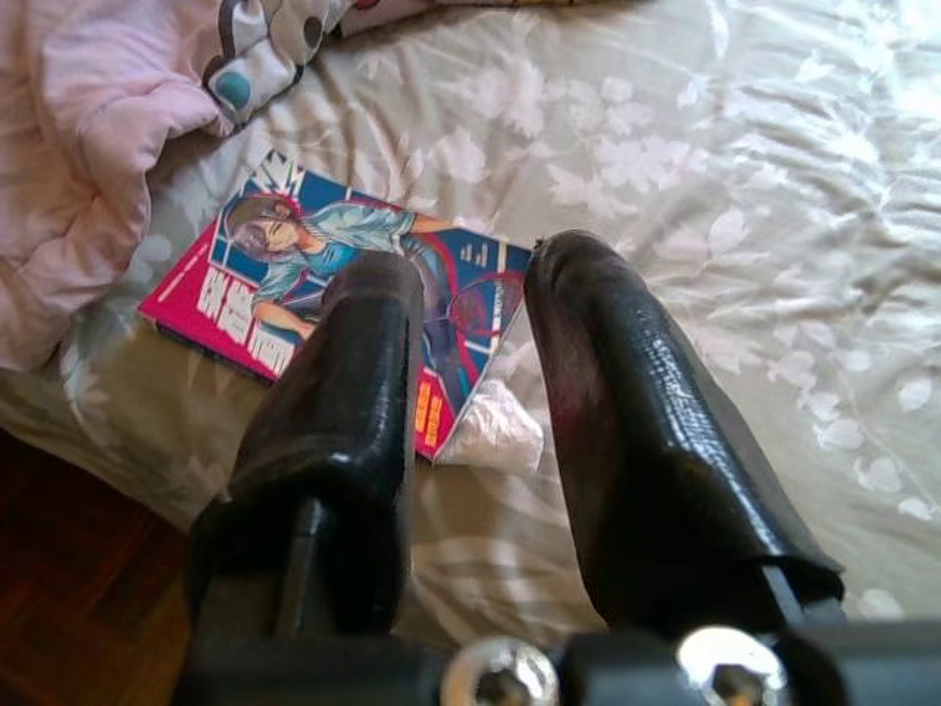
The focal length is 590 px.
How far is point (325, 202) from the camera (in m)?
0.40
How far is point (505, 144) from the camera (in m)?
0.45
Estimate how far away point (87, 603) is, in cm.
72.7
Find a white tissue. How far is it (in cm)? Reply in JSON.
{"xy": [497, 434], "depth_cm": 32.8}
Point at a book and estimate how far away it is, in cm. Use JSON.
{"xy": [240, 297], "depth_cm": 35.8}
